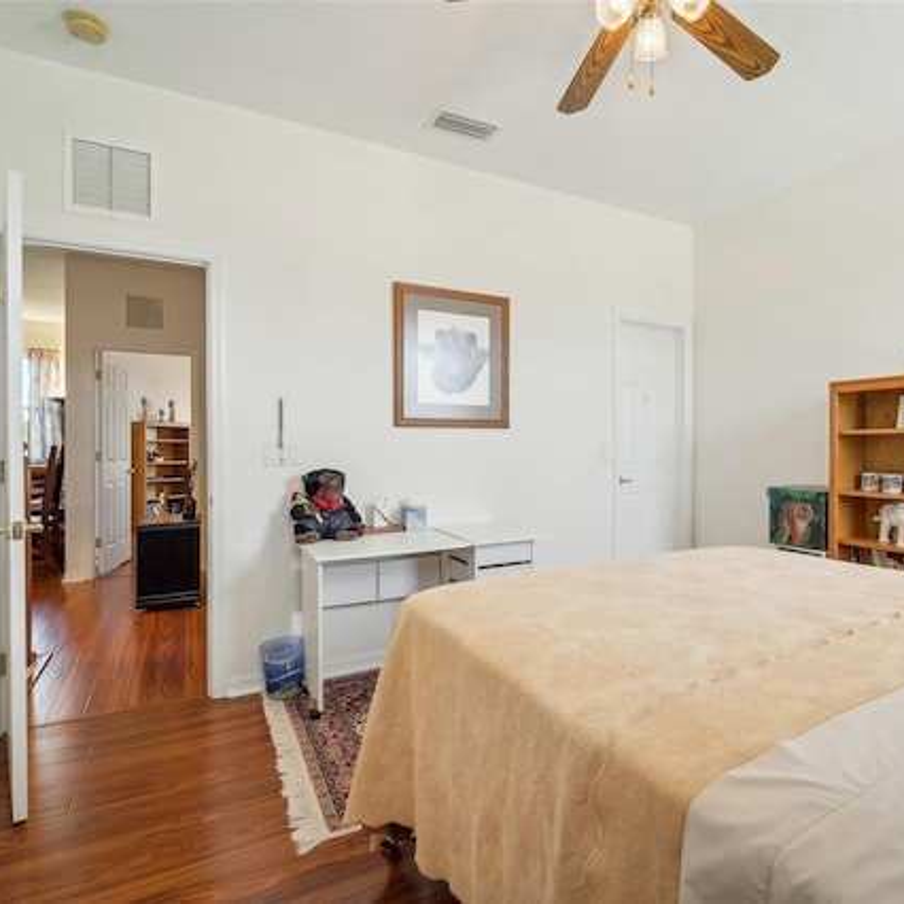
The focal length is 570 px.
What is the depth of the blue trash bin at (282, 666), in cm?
264.5
